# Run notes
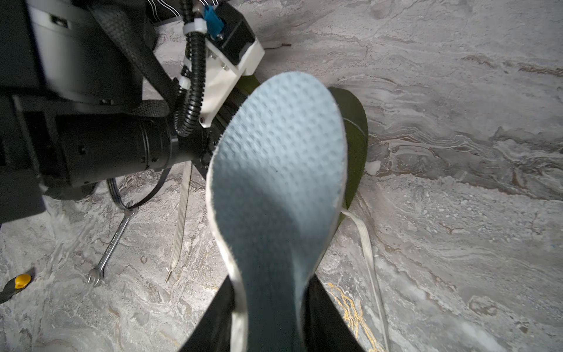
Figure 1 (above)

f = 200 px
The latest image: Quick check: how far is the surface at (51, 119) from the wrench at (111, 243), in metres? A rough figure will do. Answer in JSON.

{"result_m": 0.29}

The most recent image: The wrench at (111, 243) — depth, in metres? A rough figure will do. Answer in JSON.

{"result_m": 0.35}

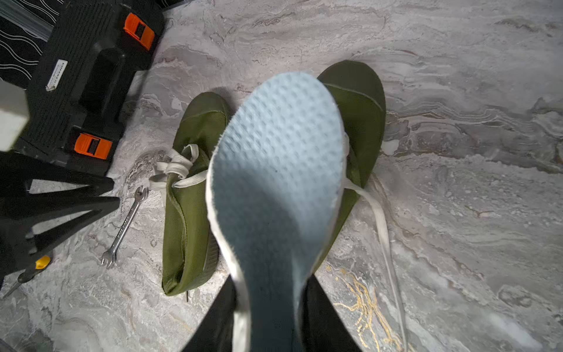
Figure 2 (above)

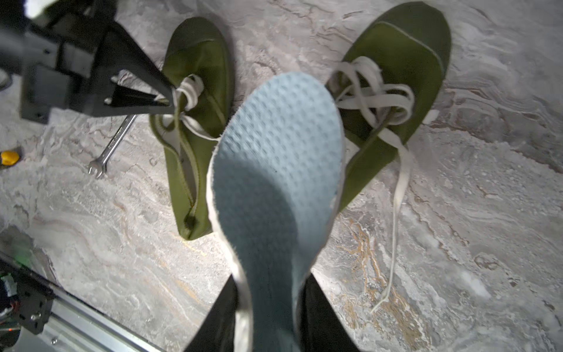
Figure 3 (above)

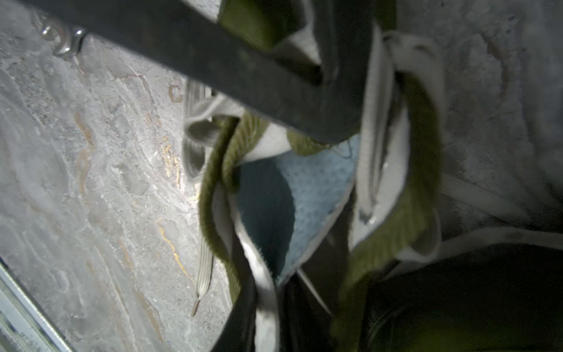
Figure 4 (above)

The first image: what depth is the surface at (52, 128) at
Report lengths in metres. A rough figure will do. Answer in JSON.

{"result_m": 0.14}

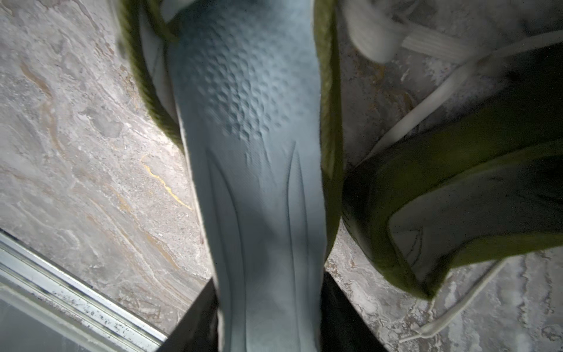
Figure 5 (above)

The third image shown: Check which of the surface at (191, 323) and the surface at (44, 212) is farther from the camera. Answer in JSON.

{"result": "surface at (44, 212)"}

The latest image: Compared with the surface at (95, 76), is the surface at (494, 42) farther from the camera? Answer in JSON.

{"result": false}

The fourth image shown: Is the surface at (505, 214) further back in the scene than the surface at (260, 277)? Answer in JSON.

{"result": true}

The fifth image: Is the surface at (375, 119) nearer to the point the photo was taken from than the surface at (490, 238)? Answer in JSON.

{"result": false}

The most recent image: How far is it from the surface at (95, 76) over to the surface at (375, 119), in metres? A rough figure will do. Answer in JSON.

{"result_m": 0.21}

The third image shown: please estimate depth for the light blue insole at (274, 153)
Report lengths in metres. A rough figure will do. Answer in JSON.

{"result_m": 0.09}

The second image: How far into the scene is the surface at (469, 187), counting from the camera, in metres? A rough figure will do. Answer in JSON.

{"result_m": 0.20}

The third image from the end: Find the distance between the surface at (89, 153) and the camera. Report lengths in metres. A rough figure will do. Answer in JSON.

{"result_m": 0.33}

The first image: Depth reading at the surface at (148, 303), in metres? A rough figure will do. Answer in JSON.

{"result_m": 0.30}

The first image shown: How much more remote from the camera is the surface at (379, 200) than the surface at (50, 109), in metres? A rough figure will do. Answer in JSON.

{"result_m": 0.11}

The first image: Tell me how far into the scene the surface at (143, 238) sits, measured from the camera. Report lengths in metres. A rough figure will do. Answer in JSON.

{"result_m": 0.33}

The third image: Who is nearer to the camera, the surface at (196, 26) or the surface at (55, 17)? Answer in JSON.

{"result": "surface at (55, 17)"}

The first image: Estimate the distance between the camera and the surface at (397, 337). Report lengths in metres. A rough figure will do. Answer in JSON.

{"result_m": 0.20}

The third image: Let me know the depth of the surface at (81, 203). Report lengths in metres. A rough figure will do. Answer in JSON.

{"result_m": 0.33}

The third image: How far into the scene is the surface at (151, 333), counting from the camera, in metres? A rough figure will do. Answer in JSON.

{"result_m": 0.30}

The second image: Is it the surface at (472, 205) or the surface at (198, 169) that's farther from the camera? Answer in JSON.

{"result": "surface at (198, 169)"}

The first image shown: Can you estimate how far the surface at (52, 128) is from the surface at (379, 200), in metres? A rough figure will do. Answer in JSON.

{"result_m": 0.30}

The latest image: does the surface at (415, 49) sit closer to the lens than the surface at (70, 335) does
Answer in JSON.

{"result": true}

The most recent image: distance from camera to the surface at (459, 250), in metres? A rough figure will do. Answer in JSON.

{"result_m": 0.11}

